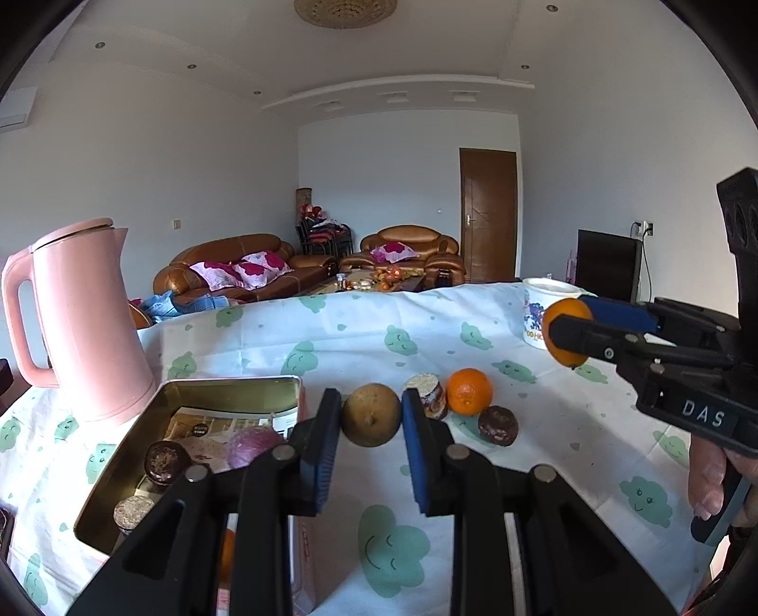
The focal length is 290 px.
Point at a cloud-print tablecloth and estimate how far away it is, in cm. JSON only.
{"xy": [394, 550], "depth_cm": 13.7}
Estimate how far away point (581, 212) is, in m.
1.967
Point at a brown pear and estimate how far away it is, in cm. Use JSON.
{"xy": [370, 415], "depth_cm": 10.7}
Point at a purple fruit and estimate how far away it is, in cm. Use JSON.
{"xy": [253, 446], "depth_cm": 16.4}
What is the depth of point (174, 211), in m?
2.185
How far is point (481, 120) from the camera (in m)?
3.345
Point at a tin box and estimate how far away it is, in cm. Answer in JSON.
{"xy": [237, 389], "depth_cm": 25.4}
